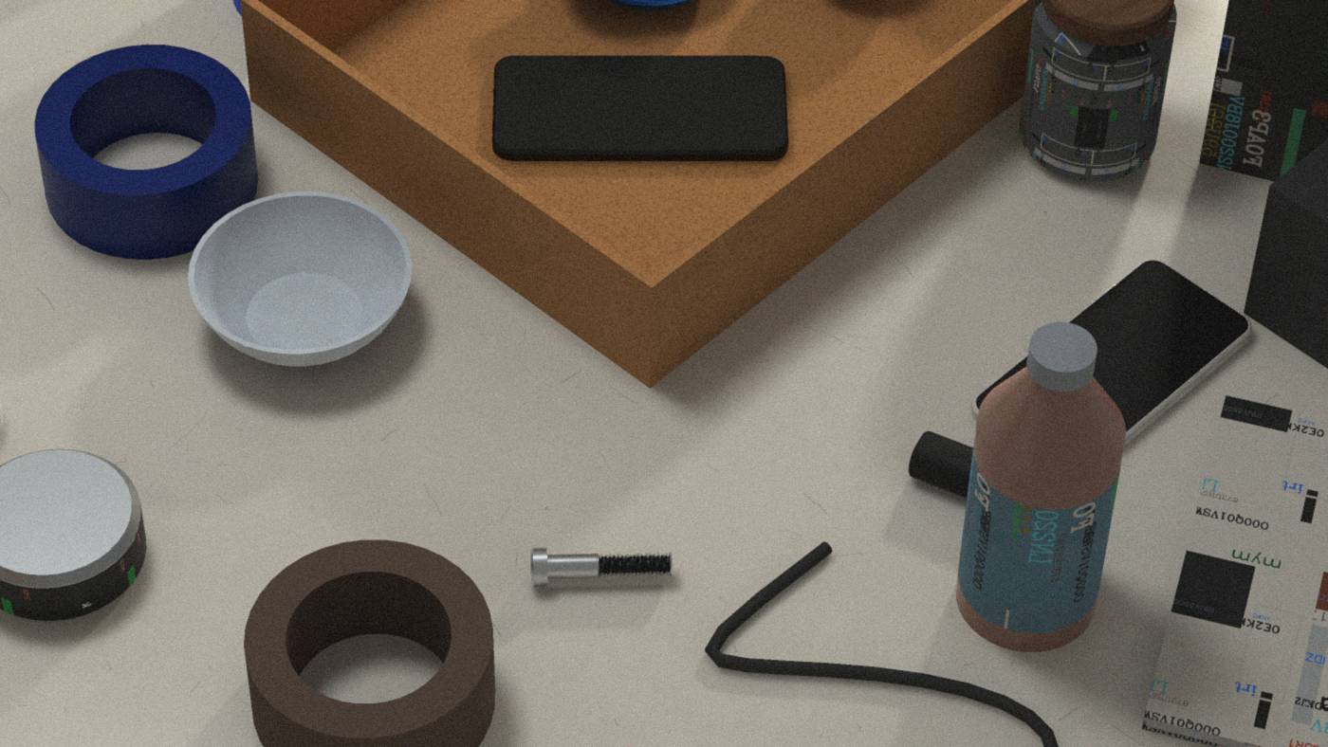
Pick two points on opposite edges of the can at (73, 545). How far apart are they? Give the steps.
True size: about 8.5 cm
Opposite edges: (73, 449), (73, 618)
Size in the image = 618 - 449 = 169 px
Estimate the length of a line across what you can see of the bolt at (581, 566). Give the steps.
True size: about 6.7 cm
Opposite edges: (531, 566), (671, 566)
Size in the image = 671 - 531 = 140 px
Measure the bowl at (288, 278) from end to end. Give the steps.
True size: about 11.2 cm
Opposite edges: (188, 278), (410, 278)
Size in the image = 410 - 188 = 222 px
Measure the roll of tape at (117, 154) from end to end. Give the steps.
True size: about 11.0 cm
Opposite edges: (40, 163), (253, 140)
Size in the image = sqrt((253 - 40)^2 + (163 - 140)^2) = 214 px
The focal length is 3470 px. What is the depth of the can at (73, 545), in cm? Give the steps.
Distance from the camera = focal length * true size / size in the image = 3470 * 8.5 / 169 = 174.5 cm
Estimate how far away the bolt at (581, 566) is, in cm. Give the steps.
Distance from the camera = focal length * true size / size in the image = 3470 * 6.7 / 140 = 166.1 cm
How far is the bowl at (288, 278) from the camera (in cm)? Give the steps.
Distance from the camera = focal length * true size / size in the image = 3470 * 11.2 / 222 = 175.1 cm
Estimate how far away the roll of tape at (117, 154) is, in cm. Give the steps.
Distance from the camera = focal length * true size / size in the image = 3470 * 11.0 / 214 = 178.4 cm
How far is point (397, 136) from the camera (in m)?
1.79
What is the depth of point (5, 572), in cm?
162.7
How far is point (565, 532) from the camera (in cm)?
169.1
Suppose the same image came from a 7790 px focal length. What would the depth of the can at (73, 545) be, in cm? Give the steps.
Distance from the camera = focal length * true size / size in the image = 7790 * 8.5 / 169 = 391.8 cm
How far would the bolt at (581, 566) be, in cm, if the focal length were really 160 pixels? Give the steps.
Distance from the camera = focal length * true size / size in the image = 160 * 6.7 / 140 = 7.7 cm
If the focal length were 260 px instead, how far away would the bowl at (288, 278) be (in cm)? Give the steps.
Distance from the camera = focal length * true size / size in the image = 260 * 11.2 / 222 = 13.1 cm
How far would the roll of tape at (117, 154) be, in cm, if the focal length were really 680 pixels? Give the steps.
Distance from the camera = focal length * true size / size in the image = 680 * 11.0 / 214 = 35.0 cm
